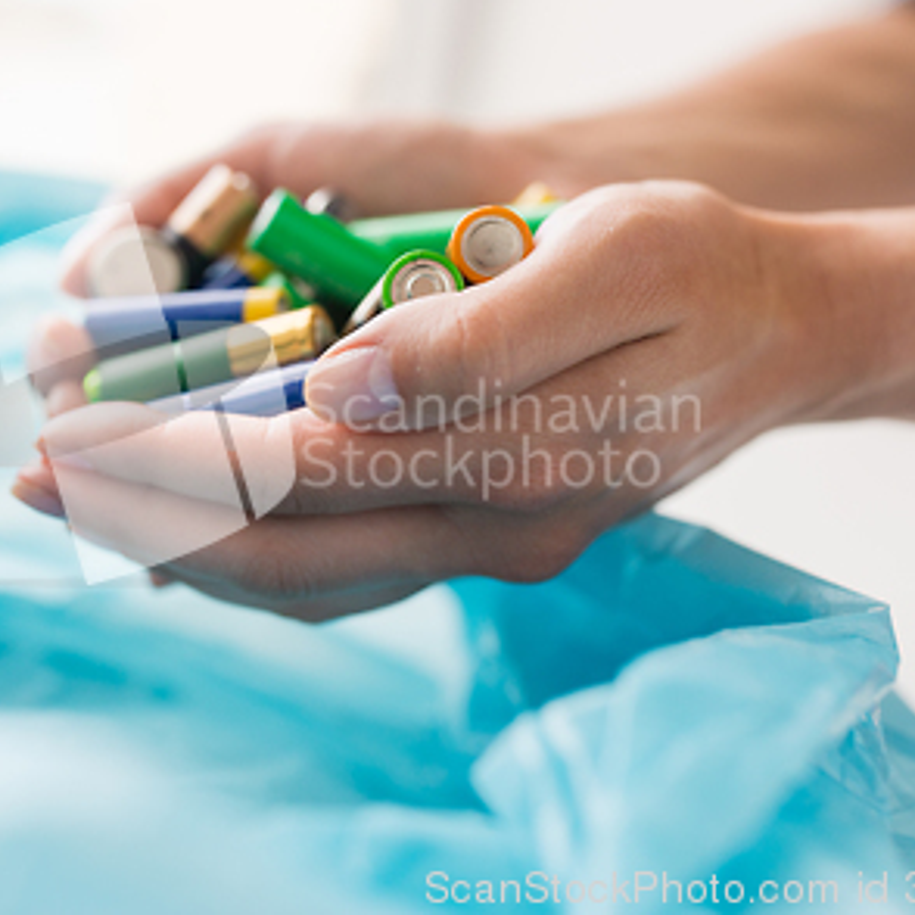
Set the gripper width for the orange battery near (490, 244): how wide is it? Roughly is fine.
Answer: About 15 mm
How far does the aa battery near (210, 359) extend at its longest? Roughly is fine.
Answer: About 48 mm
What's the range from the camera to the blue battery near (172, 315)? Roughly is fine.
Answer: About 280 mm
How far from the camera would you say the aa battery near (210, 359) is? Roughly is fine.
Answer: About 263 mm
